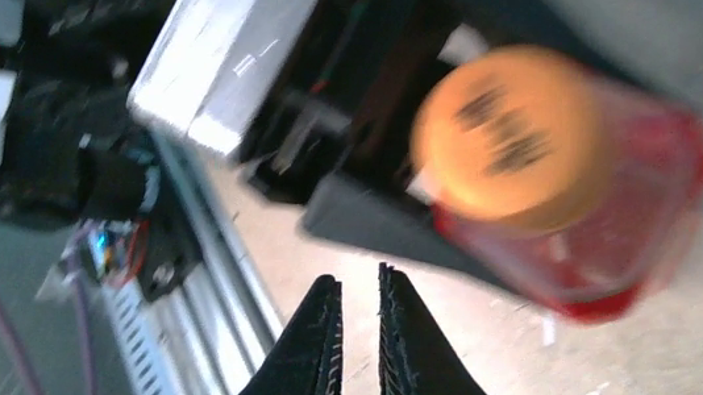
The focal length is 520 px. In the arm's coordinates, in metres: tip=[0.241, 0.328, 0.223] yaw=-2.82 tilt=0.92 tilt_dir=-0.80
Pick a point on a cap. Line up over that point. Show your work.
Cap: at (516, 141)
Going straight down, the gripper lands at: (563, 293)
Error right in the image ≈ 0.033 m (as if seen from straight overhead; perspective puts the point's pixel left of the landing spot)
Error up in the image ≈ 0.024 m
Image right, in the arm's axes = (cos(yaw), sin(yaw)) = (cos(-2.82), sin(-2.82)) = (-0.949, -0.316)
Image up, in the arm's axes = (-sin(yaw), cos(yaw)) = (0.316, -0.949)
Move = error right · image right + error up · image up = 0.033 · (-0.949, -0.316) + 0.024 · (0.316, -0.949) = (-0.024, -0.033) m
New position = tip + move = (0.241, 0.328) + (-0.024, -0.033) = (0.217, 0.295) m
Distance to move = √((-0.024)² + (-0.033)²) = 0.041 m
Already lined up (within 0.02 m)? 0.041 ≥ 0.02, so no
